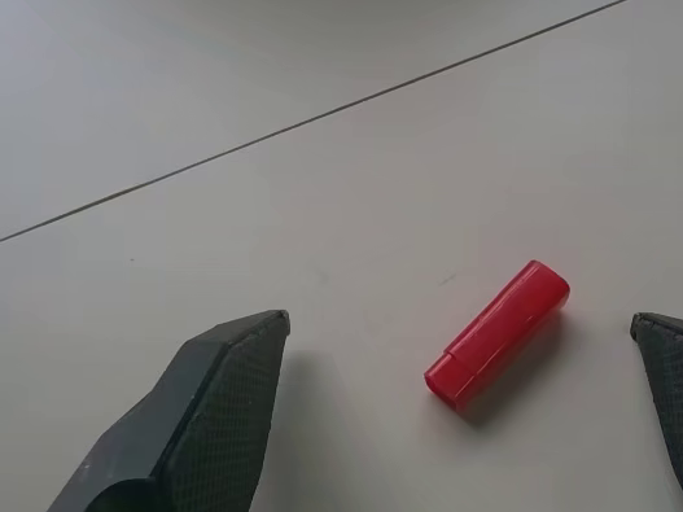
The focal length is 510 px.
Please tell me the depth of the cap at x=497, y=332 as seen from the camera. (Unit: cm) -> About 9.7 cm
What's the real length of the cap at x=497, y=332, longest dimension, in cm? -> About 3.4 cm
